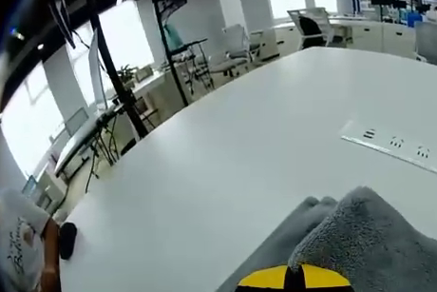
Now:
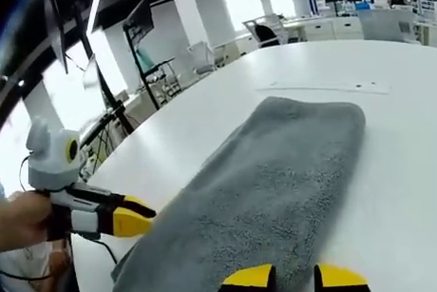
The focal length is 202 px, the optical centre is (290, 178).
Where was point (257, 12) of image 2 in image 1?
[299, 3]
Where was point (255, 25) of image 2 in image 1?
[299, 16]
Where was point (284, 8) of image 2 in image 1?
[327, 2]
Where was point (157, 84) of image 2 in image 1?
[183, 64]
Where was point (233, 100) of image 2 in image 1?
[300, 149]
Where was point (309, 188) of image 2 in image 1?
out of view
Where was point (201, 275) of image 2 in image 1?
out of view
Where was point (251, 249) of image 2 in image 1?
out of view
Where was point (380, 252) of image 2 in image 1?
out of view
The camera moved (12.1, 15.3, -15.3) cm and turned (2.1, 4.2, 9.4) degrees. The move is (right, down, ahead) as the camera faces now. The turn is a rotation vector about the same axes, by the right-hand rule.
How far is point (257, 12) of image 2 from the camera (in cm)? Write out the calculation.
Match in image 1: (299, 3)
Lens distortion: too large to triangulate
Depth ≈ 418.4 cm
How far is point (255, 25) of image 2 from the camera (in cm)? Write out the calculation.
Match in image 1: (299, 16)
Lens distortion: too large to triangulate
Depth ≈ 200.3 cm
